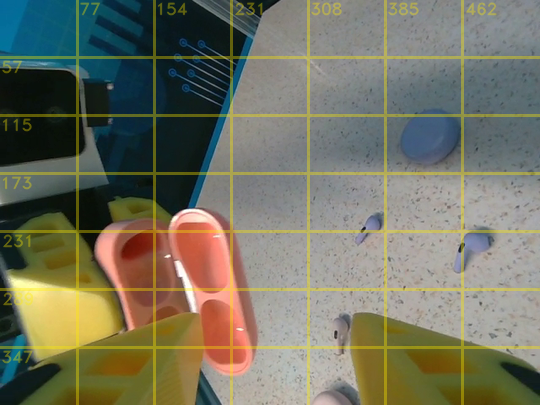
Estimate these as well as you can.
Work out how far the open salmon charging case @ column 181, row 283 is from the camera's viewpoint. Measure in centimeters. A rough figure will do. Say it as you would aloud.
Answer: Twelve centimetres
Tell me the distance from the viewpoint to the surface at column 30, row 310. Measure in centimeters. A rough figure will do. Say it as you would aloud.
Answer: Eleven centimetres
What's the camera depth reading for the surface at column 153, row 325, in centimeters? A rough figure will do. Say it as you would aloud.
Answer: Eight centimetres
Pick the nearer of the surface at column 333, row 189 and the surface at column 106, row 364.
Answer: The surface at column 106, row 364
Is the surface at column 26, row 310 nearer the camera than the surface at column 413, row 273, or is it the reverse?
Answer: The surface at column 26, row 310
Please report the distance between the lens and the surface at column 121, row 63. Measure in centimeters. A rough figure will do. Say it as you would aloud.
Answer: Seventy centimetres
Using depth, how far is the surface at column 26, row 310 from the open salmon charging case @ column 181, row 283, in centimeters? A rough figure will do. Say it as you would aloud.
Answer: Five centimetres
